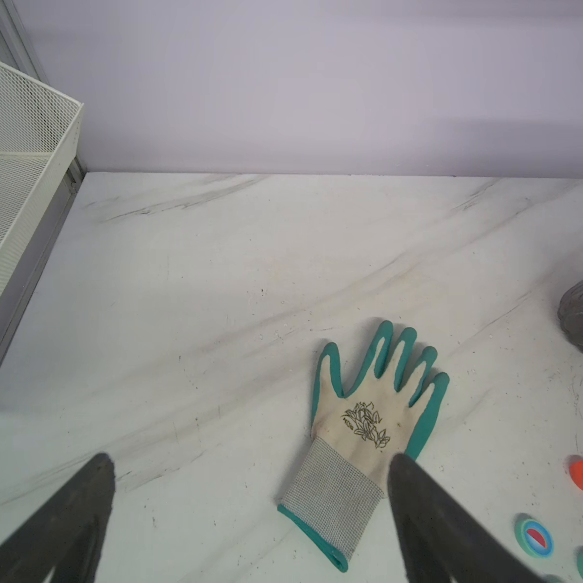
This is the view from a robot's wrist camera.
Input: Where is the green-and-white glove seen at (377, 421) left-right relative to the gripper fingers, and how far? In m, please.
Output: 0.122 right
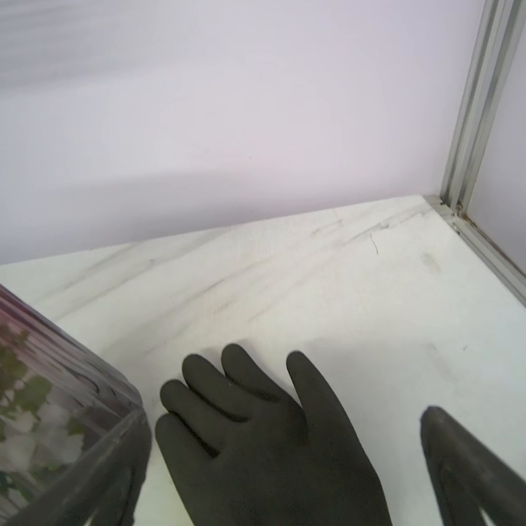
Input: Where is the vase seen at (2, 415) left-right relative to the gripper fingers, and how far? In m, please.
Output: 0.135 left
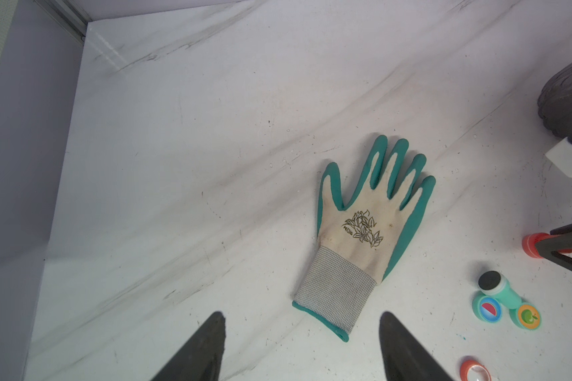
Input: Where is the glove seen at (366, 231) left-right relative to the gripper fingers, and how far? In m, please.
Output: 0.073 right
